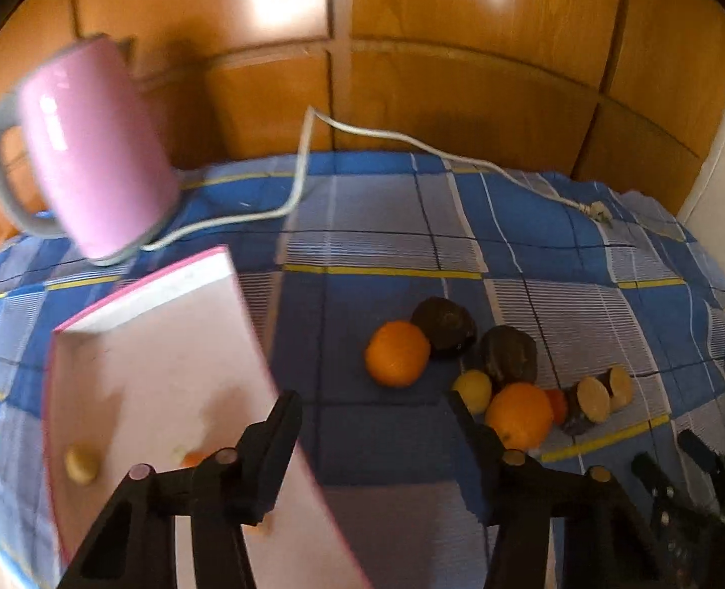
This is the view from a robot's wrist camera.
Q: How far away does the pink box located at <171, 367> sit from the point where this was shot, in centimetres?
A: Looks like 17.9 centimetres.
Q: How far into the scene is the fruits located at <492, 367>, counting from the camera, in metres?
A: It's about 0.169 metres away.
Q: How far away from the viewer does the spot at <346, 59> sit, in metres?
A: It's about 0.292 metres away.
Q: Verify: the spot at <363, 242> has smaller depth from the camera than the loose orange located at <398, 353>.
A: no
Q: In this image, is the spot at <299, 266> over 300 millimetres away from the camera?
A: no
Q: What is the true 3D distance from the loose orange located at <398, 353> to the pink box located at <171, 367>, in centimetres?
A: Around 15.3 centimetres, point to point.
